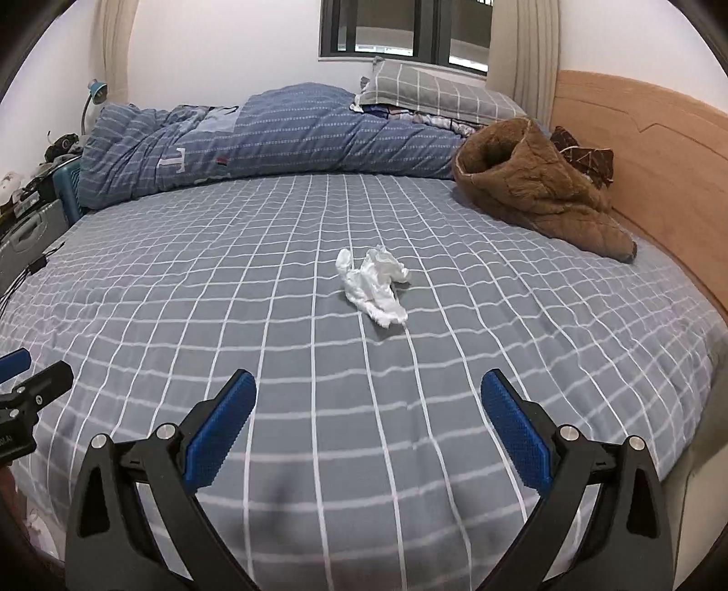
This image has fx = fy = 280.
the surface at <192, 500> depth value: 1.6 inches.
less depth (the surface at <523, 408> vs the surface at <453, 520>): The surface at <523, 408>.
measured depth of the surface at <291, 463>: 6.4 inches.
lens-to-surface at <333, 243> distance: 16.9 inches.
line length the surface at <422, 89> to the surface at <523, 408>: 39.1 inches.
